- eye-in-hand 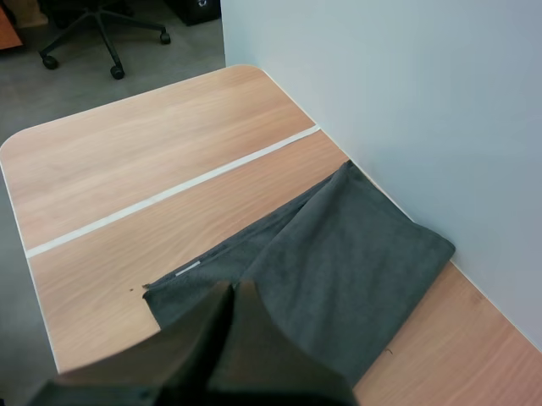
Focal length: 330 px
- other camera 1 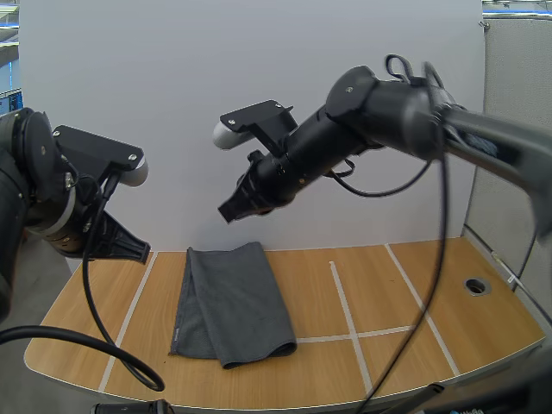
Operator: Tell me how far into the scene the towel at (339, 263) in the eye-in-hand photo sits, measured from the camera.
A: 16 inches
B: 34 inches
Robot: A
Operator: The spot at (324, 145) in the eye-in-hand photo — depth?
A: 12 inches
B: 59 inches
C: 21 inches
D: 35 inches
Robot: C
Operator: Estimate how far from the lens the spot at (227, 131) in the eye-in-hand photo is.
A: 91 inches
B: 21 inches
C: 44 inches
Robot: B
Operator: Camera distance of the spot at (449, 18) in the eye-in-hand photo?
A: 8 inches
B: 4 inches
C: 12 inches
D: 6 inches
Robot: C
